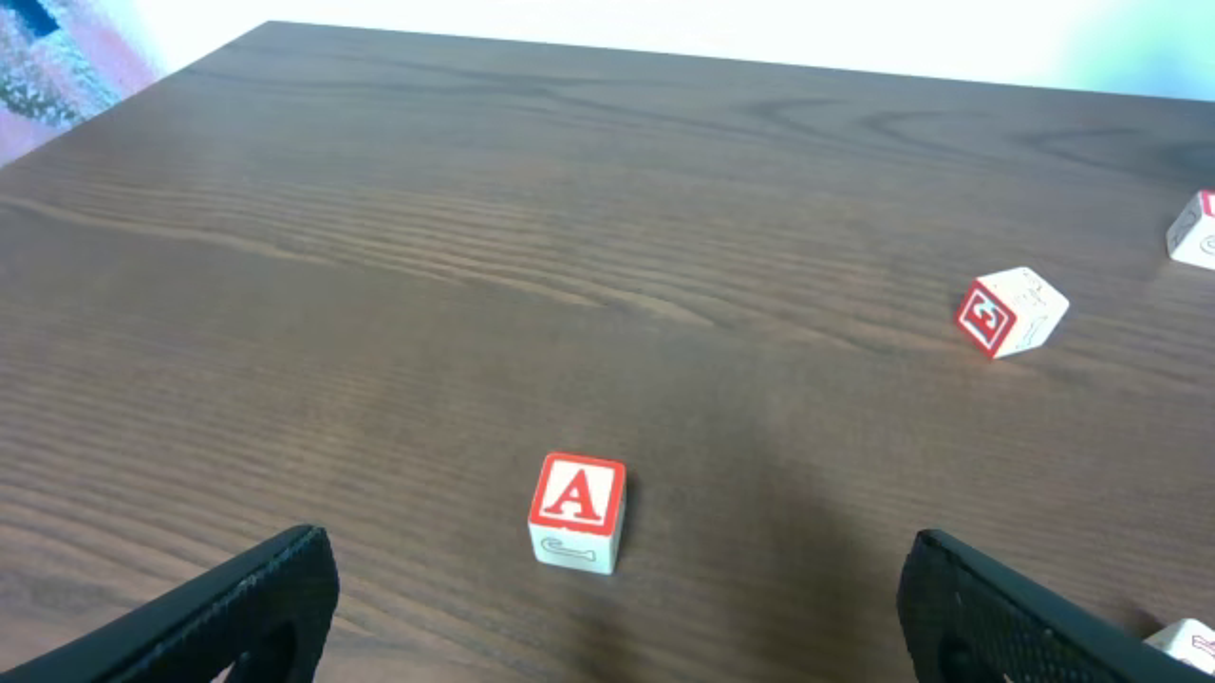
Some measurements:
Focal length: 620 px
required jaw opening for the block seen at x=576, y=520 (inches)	1.2
